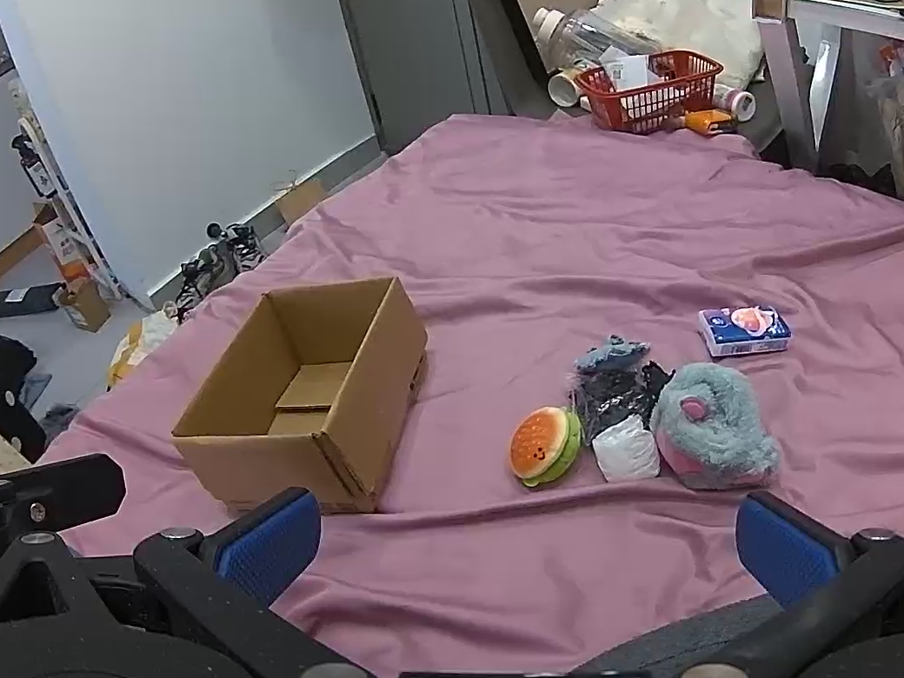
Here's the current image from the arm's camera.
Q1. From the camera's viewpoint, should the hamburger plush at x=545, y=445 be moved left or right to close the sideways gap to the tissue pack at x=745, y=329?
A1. Right

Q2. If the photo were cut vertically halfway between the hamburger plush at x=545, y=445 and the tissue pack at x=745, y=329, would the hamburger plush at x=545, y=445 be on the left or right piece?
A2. Left

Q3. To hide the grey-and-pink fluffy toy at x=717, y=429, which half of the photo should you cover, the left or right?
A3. Right

